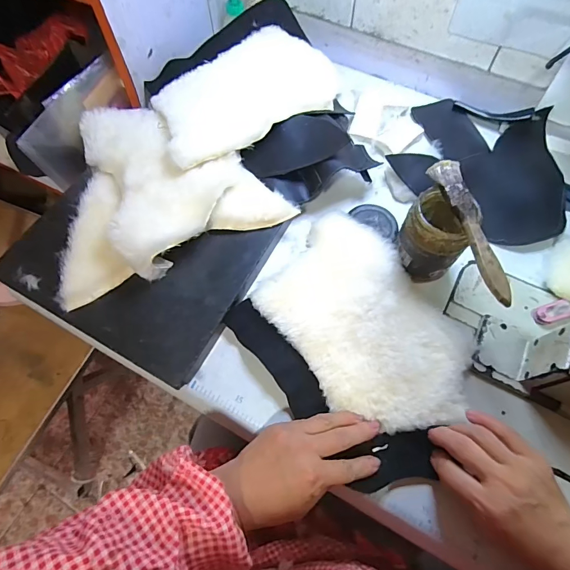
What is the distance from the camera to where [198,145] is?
421 millimetres

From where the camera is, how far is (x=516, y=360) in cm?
38.6

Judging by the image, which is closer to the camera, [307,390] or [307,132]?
[307,390]

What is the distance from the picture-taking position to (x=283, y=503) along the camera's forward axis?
30.4cm

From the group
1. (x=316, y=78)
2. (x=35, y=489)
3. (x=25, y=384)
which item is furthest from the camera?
(x=35, y=489)

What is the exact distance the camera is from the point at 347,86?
1.853ft

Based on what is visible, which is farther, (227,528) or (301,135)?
(301,135)

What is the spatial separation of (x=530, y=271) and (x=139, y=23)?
54.1cm

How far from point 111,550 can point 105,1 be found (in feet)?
1.64

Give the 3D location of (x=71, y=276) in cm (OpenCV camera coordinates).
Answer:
(-22.1, -0.8, 39.9)

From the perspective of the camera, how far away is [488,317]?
0.41 metres

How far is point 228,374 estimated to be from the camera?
1.302 ft

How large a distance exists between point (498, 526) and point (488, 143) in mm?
452

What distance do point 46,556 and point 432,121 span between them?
60.8 cm

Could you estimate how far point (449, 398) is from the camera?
365 millimetres

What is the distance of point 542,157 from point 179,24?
20.20 inches

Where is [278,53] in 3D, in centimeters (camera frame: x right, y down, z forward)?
(-0.8, -29.0, 48.2)

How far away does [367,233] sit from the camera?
0.42 meters

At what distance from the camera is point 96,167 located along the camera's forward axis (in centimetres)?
45.5

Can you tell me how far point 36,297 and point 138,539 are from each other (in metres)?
0.27

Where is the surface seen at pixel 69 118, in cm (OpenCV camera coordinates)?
(-26.2, -20.3, 47.0)

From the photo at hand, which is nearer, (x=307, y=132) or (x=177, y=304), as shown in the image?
(x=177, y=304)

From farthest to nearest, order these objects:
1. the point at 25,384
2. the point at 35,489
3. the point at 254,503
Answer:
the point at 35,489
the point at 25,384
the point at 254,503
